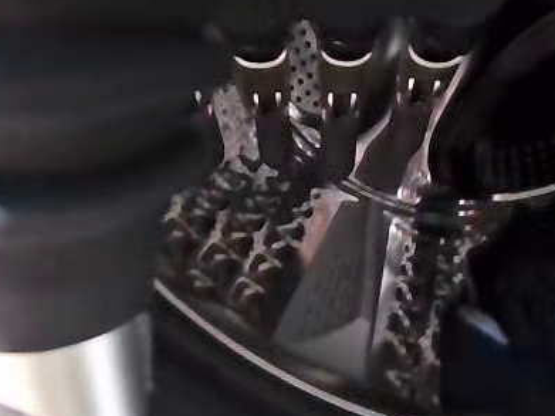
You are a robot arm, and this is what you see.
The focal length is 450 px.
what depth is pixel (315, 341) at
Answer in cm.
31.1 cm
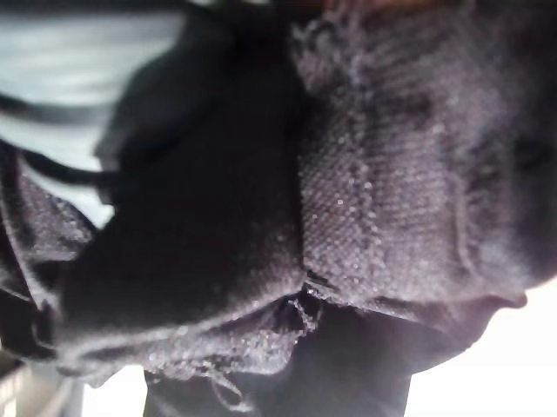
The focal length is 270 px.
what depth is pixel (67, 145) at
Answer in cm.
6.2 cm
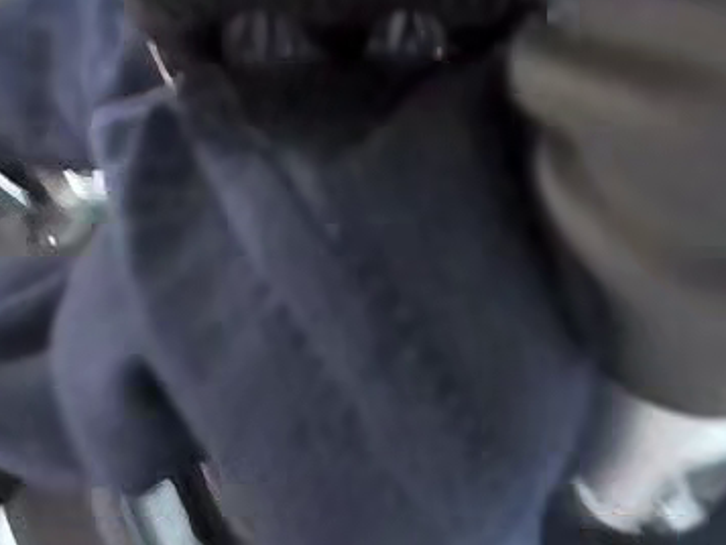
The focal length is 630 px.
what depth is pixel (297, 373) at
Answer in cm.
6.9 cm
